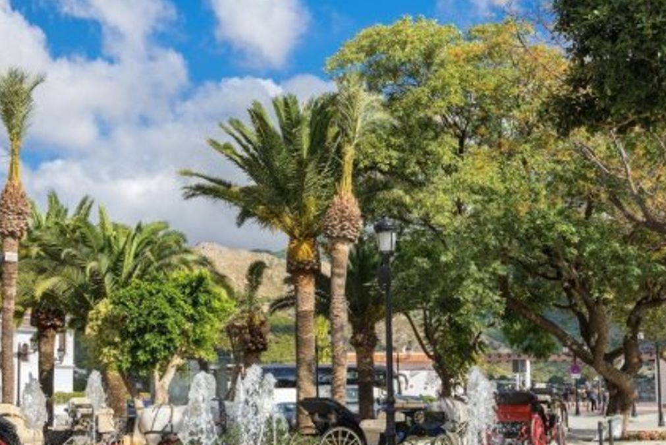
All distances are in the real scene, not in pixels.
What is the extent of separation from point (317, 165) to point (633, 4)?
14266mm

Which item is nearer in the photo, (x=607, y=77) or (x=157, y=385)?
(x=607, y=77)

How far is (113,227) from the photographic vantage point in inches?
1517

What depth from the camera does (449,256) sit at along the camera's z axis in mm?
28954

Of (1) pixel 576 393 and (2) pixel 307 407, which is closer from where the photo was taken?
(2) pixel 307 407

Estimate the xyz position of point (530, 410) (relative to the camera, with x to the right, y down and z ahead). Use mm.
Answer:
(4731, 4536, 26042)

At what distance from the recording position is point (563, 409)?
91.6ft

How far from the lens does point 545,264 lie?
1230 inches

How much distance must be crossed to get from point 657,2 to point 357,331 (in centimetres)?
2704

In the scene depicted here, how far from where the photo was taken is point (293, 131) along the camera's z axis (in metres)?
29.2

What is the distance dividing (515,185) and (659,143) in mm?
4282

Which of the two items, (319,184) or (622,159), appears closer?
(622,159)

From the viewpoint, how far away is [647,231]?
1180 inches

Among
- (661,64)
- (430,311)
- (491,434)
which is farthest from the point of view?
(430,311)

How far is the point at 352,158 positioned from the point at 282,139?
1.98 m

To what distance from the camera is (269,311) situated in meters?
49.2

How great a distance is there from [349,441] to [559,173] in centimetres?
1148

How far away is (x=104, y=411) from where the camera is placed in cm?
2095

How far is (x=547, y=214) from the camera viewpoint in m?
28.4

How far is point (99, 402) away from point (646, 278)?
646 inches

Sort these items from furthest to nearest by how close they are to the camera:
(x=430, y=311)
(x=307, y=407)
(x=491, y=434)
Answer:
1. (x=430, y=311)
2. (x=491, y=434)
3. (x=307, y=407)

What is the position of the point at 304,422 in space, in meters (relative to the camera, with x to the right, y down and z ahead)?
(-0.68, 4.63, 24.37)

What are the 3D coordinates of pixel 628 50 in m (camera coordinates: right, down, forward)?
(4.38, -2.56, 16.30)
